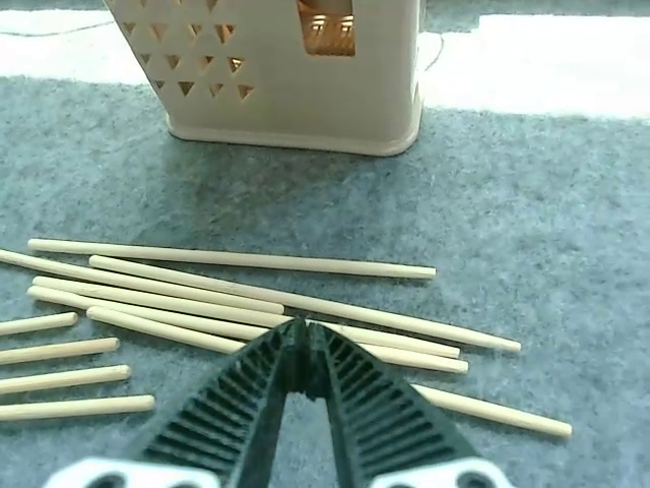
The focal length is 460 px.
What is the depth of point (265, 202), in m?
0.229
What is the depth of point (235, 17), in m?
0.190
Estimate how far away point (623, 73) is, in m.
0.257
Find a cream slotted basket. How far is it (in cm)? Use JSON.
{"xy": [289, 73], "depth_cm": 21.0}
